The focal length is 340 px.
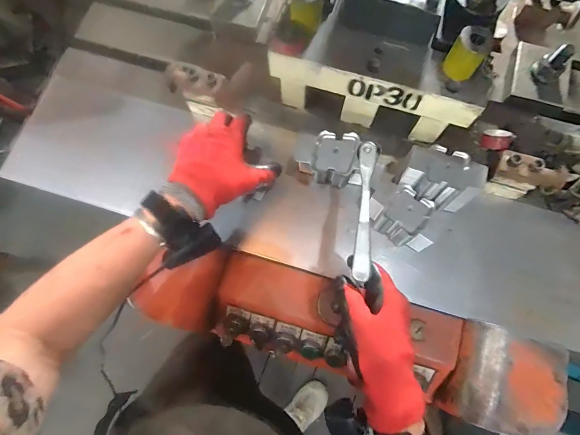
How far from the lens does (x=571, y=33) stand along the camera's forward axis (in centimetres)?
58.5

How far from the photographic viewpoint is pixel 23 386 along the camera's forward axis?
253mm

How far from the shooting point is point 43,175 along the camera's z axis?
22.44 inches

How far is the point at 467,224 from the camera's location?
1.717 feet

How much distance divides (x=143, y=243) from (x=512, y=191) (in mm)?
525

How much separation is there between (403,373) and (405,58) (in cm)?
40.2

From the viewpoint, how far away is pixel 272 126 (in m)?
0.57

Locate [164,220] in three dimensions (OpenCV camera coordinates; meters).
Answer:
(-0.134, 0.003, 0.367)

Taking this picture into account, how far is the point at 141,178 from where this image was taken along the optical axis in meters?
0.62

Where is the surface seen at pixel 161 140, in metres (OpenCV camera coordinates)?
(-0.231, -0.139, 0.617)

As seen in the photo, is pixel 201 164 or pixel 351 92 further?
pixel 351 92

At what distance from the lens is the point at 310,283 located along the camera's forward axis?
0.50m

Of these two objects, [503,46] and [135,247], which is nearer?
[135,247]

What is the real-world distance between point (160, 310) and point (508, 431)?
0.47 meters

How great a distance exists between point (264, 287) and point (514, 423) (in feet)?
1.19

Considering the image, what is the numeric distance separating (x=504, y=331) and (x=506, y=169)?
0.22 meters

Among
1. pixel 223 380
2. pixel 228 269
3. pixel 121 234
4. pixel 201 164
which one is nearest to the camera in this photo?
pixel 121 234

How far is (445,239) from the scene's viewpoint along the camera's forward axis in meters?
0.53

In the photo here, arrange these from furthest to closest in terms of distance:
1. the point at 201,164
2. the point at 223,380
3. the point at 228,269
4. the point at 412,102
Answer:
the point at 223,380 > the point at 228,269 > the point at 412,102 > the point at 201,164

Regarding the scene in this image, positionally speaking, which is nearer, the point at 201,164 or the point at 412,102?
the point at 201,164

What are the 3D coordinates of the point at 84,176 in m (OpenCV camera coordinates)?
(-0.355, -0.070, 0.592)

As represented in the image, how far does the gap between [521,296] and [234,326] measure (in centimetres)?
41.6

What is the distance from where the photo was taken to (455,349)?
0.49 metres
